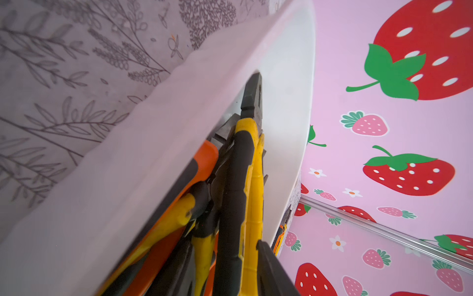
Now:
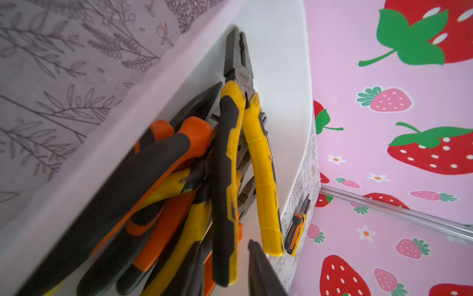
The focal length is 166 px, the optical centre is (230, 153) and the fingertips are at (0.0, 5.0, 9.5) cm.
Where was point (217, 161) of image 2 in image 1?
[232, 196]
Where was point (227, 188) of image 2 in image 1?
[241, 225]
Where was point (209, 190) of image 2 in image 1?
[214, 220]
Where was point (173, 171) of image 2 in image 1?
[178, 199]
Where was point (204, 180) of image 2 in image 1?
[207, 208]
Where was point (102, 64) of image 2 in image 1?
[106, 74]
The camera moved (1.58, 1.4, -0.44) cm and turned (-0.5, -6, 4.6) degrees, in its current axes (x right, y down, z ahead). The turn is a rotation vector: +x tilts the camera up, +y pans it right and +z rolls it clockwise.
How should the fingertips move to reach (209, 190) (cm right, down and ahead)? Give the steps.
Same point in image 1: (214, 220)
Lens distortion: small
Corrected for the turn = (214, 220) rotated by (0.5, 6, -4.6) degrees = (237, 218)
Disparity in x = 237 - 209 = 28 px
Pixels from centre = 237 - 230 = 7 px
Depth = (focal length * move right - pixels from centre * move ahead) / disparity = (166 * 1.58 - 7 * (-0.44)) / 28 = (262.28 - (-3.08)) / 28 = 265.36 / 28 = 9.5 cm
Right of the camera = (x - centre x) * depth / focal length = (209 - 230) * 9.5 / 166 = -1.2 cm
Down from the camera = (y - centre y) * depth / focal length = (190 - 153) * 9.5 / 166 = 2.1 cm
Offset = (right, down, depth) - fingertips = (-1.2, 2.1, 9.5) - (0.0, 5.0, 9.5) = (-1.2, -2.9, 0.0) cm
Would closing now pinch that exact spot? no
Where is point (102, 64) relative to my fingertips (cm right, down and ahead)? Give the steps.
Same point in image 1: (106, 74)
Lens distortion: small
Corrected for the turn = (106, 74) rotated by (0.5, 6, -4.6) degrees = (125, 87)
Disparity in x = 125 - 102 = 23 px
Pixels from centre = 125 - 230 = -105 px
Depth = (focal length * move right - pixels from centre * move ahead) / disparity = (166 * 1.58 - (-105) * (-0.44)) / 23 = (262.28 - 46.2) / 23 = 216.08 / 23 = 9.4 cm
Right of the camera ≈ -7.3 cm
Down from the camera ≈ -4.8 cm
Offset = (right, down, depth) - fingertips = (-7.3, -4.8, 9.4) - (0.0, 5.0, 9.5) = (-7.3, -9.8, -0.1) cm
Would closing now pinch that exact spot? no
